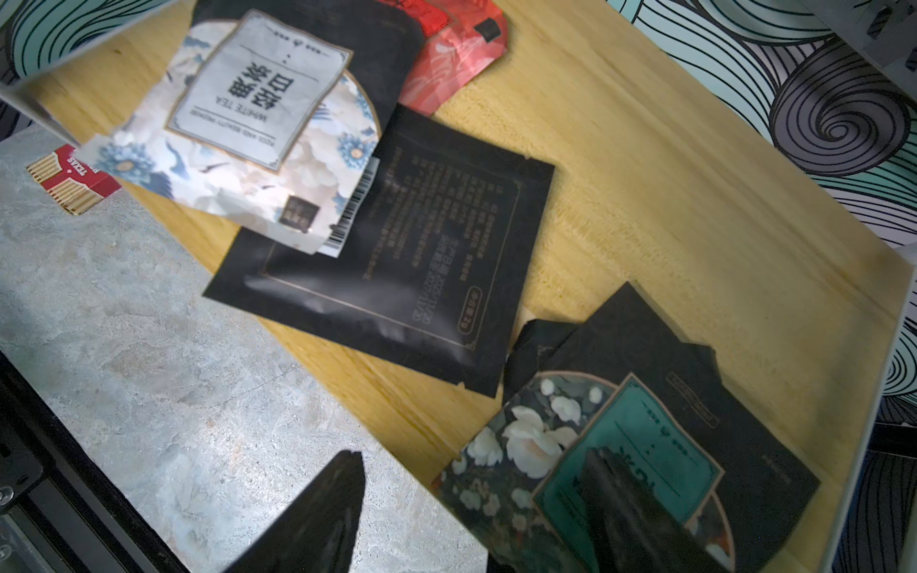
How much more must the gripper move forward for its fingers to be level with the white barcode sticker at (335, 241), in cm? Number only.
3.4
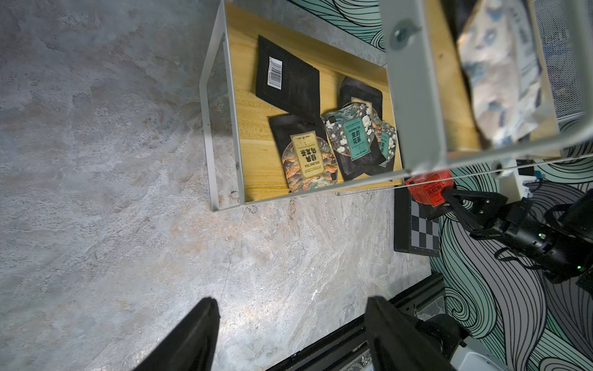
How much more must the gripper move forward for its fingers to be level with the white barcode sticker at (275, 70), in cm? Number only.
20.4
